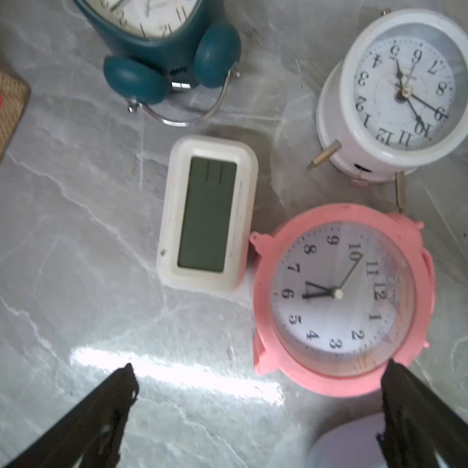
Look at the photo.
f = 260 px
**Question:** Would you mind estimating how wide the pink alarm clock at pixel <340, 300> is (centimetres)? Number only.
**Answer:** 10.7

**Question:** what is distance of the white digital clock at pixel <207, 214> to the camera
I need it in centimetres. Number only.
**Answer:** 16.1

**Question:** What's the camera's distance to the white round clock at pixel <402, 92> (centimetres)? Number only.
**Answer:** 15.2

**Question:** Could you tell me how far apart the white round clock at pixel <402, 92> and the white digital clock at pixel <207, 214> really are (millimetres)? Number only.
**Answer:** 132

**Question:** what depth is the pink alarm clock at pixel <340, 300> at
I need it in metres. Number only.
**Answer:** 0.166

